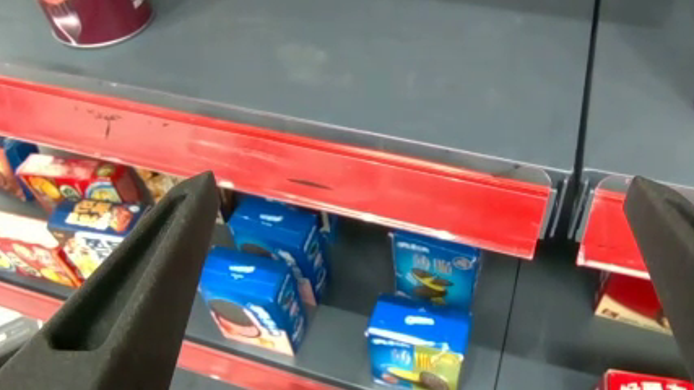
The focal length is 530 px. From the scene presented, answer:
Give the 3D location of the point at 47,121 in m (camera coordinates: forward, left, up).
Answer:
(0.360, 0.193, 0.048)

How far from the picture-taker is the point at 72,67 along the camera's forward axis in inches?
14.09

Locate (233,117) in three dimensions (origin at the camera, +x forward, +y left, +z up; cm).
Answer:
(32.0, 6.6, 4.5)

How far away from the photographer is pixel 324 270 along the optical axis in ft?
2.346

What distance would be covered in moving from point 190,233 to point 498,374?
23.58 inches

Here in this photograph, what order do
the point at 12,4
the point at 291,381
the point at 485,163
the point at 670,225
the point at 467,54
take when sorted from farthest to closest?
1. the point at 291,381
2. the point at 12,4
3. the point at 467,54
4. the point at 485,163
5. the point at 670,225

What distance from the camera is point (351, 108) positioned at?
30.6 cm

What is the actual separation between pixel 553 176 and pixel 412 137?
0.249 feet

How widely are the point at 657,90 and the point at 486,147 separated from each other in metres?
0.109

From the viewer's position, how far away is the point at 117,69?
0.353m

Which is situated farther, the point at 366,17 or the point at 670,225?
the point at 366,17

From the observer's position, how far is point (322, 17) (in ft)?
1.225

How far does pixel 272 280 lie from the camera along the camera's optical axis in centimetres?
59.6

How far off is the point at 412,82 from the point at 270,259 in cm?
35.4

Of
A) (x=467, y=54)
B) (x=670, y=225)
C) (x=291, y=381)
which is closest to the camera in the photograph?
(x=670, y=225)

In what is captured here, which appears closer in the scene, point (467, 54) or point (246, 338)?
point (467, 54)

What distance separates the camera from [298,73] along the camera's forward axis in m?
0.332

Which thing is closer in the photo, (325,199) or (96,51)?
(325,199)

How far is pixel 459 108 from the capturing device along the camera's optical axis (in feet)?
0.973

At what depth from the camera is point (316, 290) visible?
2.270ft

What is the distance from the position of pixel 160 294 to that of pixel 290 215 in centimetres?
55.6

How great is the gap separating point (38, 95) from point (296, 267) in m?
0.363

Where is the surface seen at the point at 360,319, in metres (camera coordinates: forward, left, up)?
(0.692, -0.018, -0.163)
